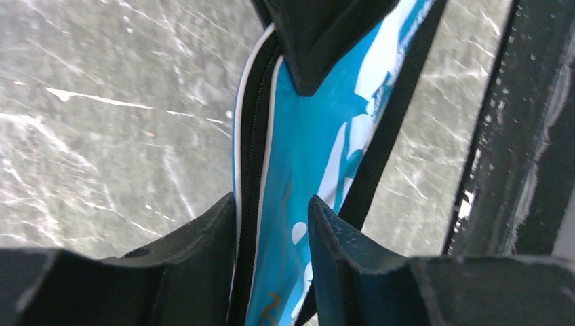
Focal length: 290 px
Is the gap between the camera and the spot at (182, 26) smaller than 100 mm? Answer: no
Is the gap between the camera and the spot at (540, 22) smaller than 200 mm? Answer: no
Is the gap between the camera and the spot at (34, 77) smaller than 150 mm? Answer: no
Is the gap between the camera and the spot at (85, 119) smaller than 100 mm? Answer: no
